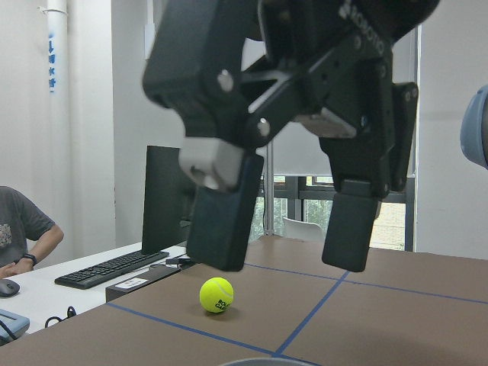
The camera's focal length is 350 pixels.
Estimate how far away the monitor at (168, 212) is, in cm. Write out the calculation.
Real size ≈ 31.4 cm
Endpoints: (167, 247), (172, 148)
Size in the image = √((172 - 167)² + (247 - 148)²) = 99 px
Distance = focal length × real size / size in the image = 350 × 31.4 / 99 = 111.0 cm
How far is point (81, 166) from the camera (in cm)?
248.2
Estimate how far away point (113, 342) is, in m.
0.591
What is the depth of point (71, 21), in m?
2.432
